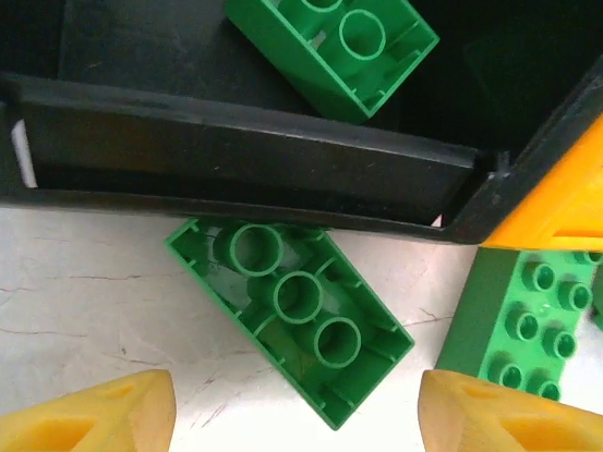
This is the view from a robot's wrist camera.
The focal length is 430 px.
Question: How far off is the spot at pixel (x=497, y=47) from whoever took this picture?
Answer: 3.9 inches

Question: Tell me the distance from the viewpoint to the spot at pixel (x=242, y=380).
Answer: 4.8 inches

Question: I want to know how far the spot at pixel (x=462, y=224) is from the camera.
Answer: 4.1 inches

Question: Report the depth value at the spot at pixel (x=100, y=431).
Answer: 2.5 inches

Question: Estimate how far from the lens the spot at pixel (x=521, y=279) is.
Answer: 5.2 inches

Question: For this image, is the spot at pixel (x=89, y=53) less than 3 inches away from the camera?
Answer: no

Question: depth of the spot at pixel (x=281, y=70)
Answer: 4.7 inches

